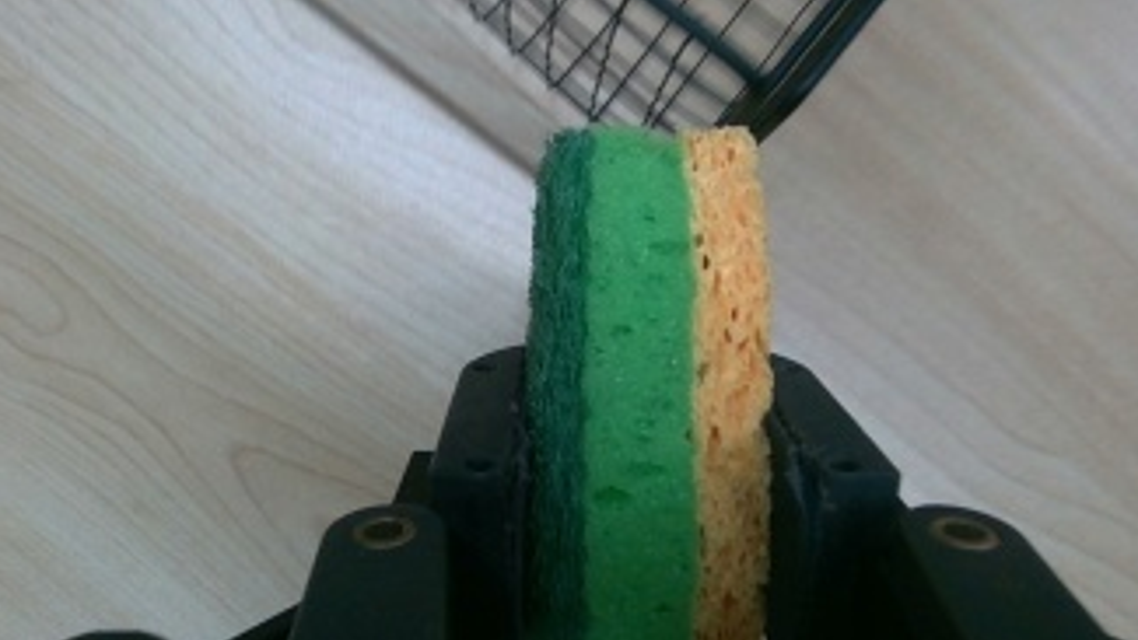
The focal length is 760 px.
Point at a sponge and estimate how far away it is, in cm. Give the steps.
Position in the image: (646, 333)
Edge pixels: (537, 452), (765, 452)
Size in the image = 765 - 537 = 228 px
Physical size ≈ 2.4 cm
Distance from the camera = focal length * physical size / size in the image = 760 * 2.4 / 228 = 8.0 cm
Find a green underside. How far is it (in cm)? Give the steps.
Position in the image: (611, 260)
Edge pixels: (537, 452), (691, 452)
Size in the image = 691 - 537 = 154 px
Physical size ≈ 1.6 cm
Distance from the camera = focal length * physical size / size in the image = 760 * 1.6 / 154 = 7.9 cm
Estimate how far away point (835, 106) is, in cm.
20.1
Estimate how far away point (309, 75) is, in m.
0.19
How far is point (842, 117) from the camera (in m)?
0.20
